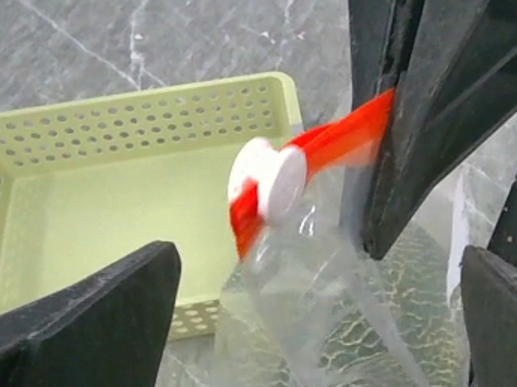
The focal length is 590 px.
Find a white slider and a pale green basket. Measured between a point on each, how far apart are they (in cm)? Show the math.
White slider: pixel (277, 170), depth ≈ 11.0 cm
Pale green basket: pixel (48, 192), depth ≈ 55.1 cm
Gap across the image ≈ 26.5 cm
Depth gap = 55.1 - 11.0 = 44.1 cm
Total distance = sqrt(gap across the image^2 + depth gap^2) = sqrt(26.5^2 + 44.1^2) = 51.4 cm
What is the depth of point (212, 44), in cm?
66.6
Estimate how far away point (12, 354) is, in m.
0.077
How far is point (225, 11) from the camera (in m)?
0.700
